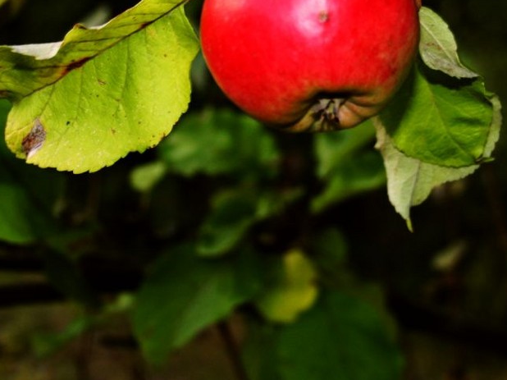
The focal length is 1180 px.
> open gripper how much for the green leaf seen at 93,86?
Around 5 centimeters.
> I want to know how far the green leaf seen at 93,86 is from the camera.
Around 39 centimeters.
